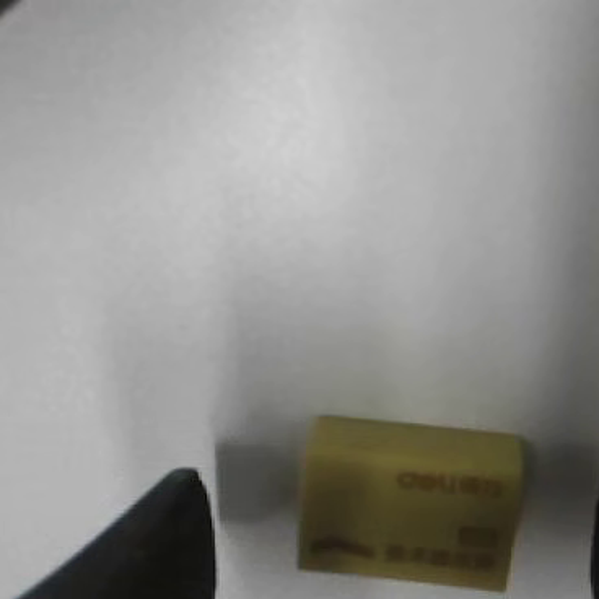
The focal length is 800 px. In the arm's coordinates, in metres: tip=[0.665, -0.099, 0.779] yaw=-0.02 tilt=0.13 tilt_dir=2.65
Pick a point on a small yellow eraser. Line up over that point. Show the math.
Small yellow eraser: at (412, 502)
Spot straight below the gripper: (406, 528)
Gap right in the image ≈ 0.002 m
Gap up in the image ≈ 0.008 m
Image right, in the arm's axes = (cos(yaw), sin(yaw)) = (cos(-0.02), sin(-0.02)) = (1.000, -0.020)
Image up, in the arm's axes = (-sin(yaw), cos(yaw)) = (0.020, 1.000)
Move = gap right × image right + gap up × image up = 0.002 × (1.000, -0.020) + 0.008 × (0.020, 1.000) = (0.002, 0.008) m
Goal = tip + move = (0.665, -0.099) + (0.002, 0.008) = (0.667, -0.091) m
Length of the move = √(0.002² + 0.008²) = 0.008 m
Lined up before moving (within 0.02 m)? 0.008 < 0.02, so yes
